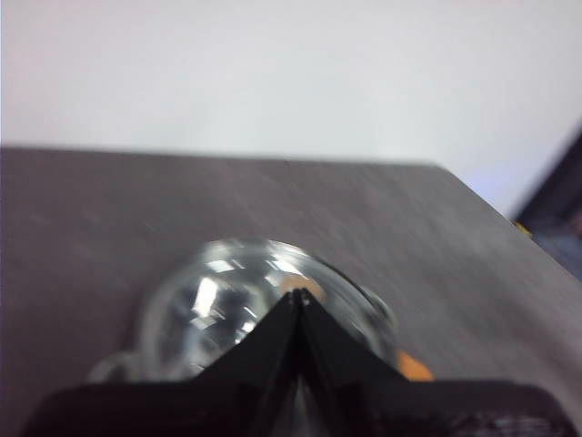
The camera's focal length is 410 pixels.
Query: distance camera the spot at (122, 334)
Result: From the viewpoint of this photo, the spot at (122, 334) is 47.8 cm away.
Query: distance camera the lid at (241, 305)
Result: Looking through the camera, the lid at (241, 305) is about 44.4 cm away.
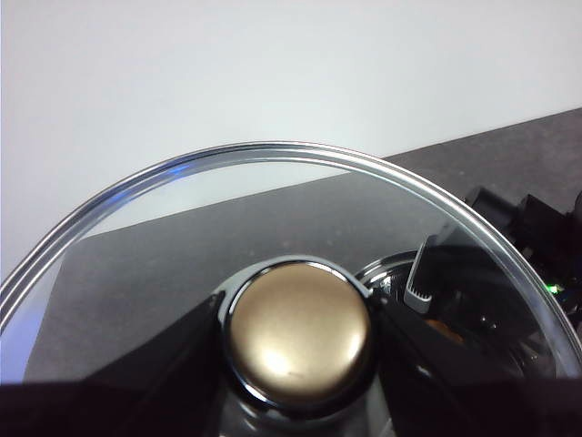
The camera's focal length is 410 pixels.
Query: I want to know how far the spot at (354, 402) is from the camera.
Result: From where the picture was taken, the spot at (354, 402) is about 10.6 cm away.
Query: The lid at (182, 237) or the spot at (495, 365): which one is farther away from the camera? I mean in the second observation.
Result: For the lid at (182, 237) versus the spot at (495, 365), the deeper object is the lid at (182, 237).
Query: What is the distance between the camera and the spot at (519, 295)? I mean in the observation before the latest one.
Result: Seen from the camera, the spot at (519, 295) lies at a depth of 81.3 cm.
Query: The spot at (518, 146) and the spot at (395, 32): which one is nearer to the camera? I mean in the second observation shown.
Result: When the spot at (518, 146) and the spot at (395, 32) are compared by distance to the camera, the closer is the spot at (395, 32).
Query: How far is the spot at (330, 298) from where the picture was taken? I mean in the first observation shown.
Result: The distance from the camera to the spot at (330, 298) comes out to 46.4 cm.
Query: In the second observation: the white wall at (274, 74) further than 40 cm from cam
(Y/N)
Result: Y
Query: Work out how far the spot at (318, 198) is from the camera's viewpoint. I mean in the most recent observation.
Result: The spot at (318, 198) is at a depth of 86.6 cm.
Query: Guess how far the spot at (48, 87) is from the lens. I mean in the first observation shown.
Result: Seen from the camera, the spot at (48, 87) lies at a depth of 63.9 cm.
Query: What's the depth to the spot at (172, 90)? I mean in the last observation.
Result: From where the picture was taken, the spot at (172, 90) is about 73.3 cm away.
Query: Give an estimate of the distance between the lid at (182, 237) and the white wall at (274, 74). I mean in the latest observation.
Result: Measured point to point, the lid at (182, 237) and the white wall at (274, 74) are 36.0 cm apart.
